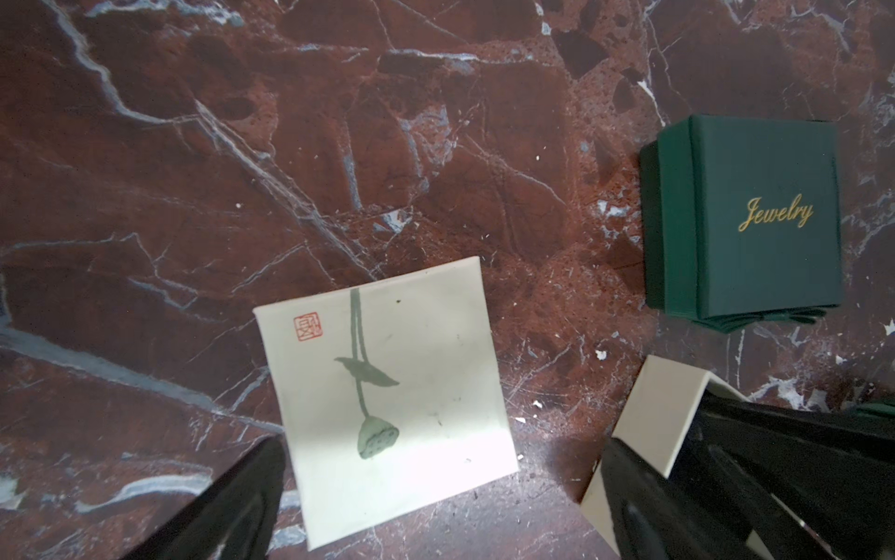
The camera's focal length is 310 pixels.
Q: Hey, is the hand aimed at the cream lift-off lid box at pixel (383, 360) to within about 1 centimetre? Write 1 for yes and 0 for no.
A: 0
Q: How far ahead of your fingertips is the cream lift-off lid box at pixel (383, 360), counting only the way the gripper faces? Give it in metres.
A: Roughly 0.034 metres ahead of the tips.
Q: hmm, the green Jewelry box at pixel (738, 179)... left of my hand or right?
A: Pretty sure it's right.
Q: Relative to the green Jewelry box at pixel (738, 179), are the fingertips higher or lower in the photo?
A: The fingertips are lower in the photo.
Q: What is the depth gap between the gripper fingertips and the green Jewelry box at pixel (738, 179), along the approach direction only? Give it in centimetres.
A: That'd be 8.1 centimetres.
